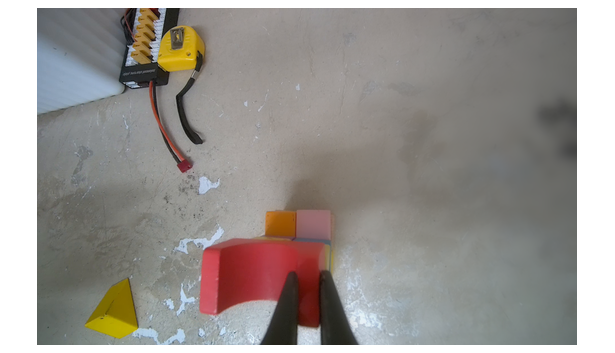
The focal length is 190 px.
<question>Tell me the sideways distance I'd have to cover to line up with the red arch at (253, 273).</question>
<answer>left 2.9 centimeters</answer>
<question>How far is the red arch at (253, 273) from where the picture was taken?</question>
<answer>10.7 centimeters</answer>
